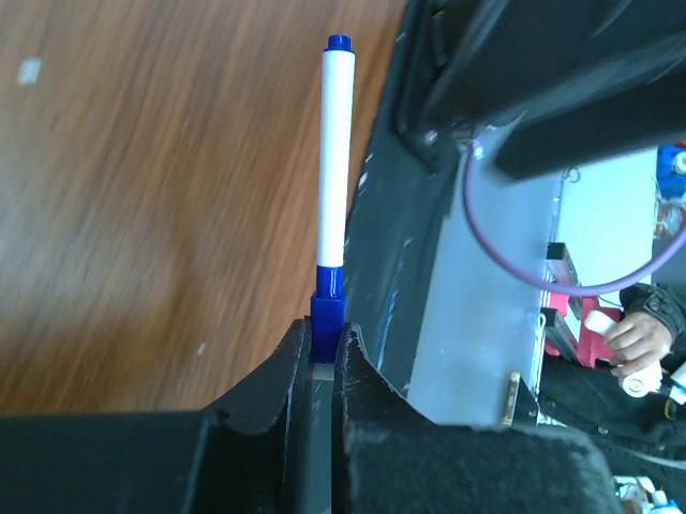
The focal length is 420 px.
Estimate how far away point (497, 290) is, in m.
0.491
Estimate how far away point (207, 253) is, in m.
0.177
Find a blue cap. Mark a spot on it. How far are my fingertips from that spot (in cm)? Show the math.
Where the fingertips would meet: pixel (326, 329), depth ~ 14.8 cm
Blue cap: pixel (328, 300), depth ~ 13.8 cm
Forward = object depth - fingertip depth = 13.8 - 14.8 = -1.0 cm
Right of the fingertips ~ 0.1 cm
Down from the fingertips ~ -1.1 cm
Total distance = sqrt(forward**2 + right**2 + down**2) = sqrt((-1.0)**2 + 0.1**2 + (-1.1)**2) = 1.5 cm
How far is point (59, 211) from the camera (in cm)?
13.1
